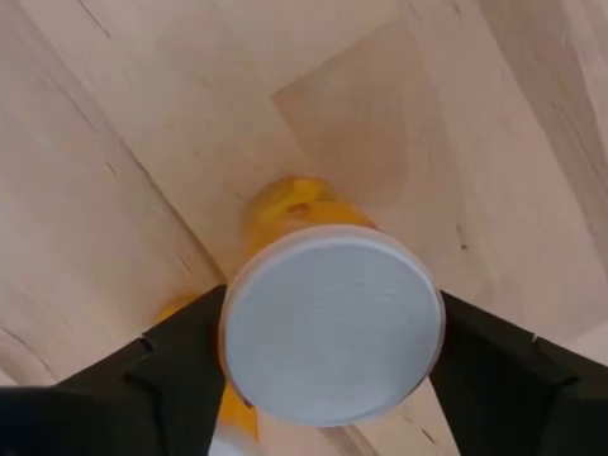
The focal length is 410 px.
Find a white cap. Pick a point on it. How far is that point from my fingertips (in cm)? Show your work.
Where the fingertips would meet: pixel (331, 299), depth: about 10.9 cm
White cap: pixel (332, 317), depth: about 8.0 cm
Forward = object depth - fingertip depth = 8.0 - 10.9 = -2.9 cm
Right of the fingertips: about -0.3 cm
Down from the fingertips: about -0.1 cm
Distance = sqrt(forward^2 + right^2 + down^2) = sqrt((-2.9)^2 + (-0.3)^2 + (-0.1)^2) = 2.9 cm
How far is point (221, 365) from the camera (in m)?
0.087
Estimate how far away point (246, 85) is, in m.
0.128
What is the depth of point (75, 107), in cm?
12.5
